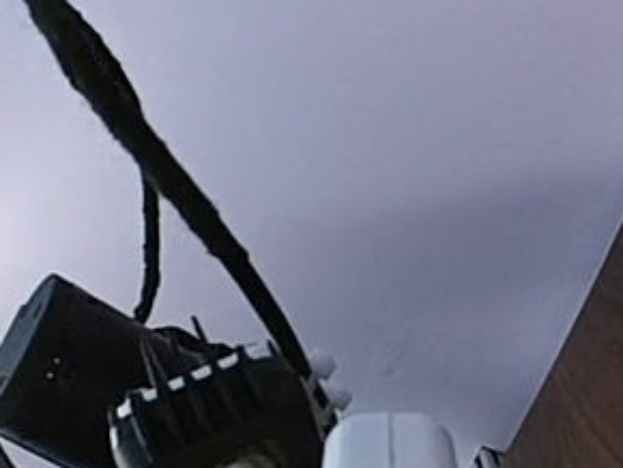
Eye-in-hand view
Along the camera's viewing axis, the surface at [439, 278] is 76.0 cm out.
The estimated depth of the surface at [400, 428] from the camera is 8.9 cm.
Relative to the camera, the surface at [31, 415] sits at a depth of 20.5 cm.
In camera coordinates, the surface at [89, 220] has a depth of 77.8 cm.
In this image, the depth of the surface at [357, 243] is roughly 76.1 cm.
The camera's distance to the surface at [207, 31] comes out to 74.1 cm.
